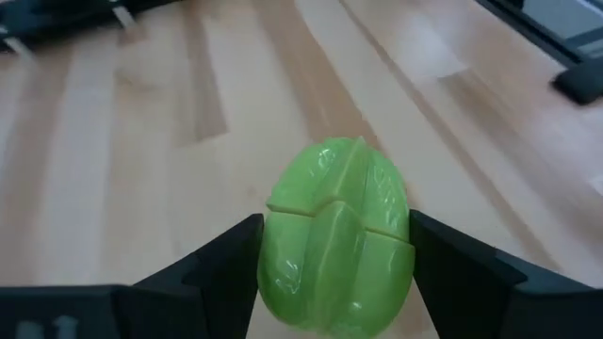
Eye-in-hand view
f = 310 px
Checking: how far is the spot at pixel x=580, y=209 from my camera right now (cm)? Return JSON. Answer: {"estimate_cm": 14.9}
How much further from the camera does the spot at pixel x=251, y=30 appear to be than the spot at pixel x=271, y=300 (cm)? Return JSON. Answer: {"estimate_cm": 18.8}
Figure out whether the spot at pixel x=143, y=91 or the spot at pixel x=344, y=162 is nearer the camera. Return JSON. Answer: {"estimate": "spot at pixel x=344, y=162"}
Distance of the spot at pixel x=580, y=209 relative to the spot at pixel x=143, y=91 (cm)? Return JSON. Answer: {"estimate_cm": 29.9}
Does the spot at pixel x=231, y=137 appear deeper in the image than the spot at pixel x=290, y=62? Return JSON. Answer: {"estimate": false}
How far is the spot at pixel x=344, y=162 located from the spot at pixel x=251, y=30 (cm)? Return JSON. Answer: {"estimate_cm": 22.3}
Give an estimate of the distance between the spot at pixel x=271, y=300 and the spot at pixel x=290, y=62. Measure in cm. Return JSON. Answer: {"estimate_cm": 19.9}
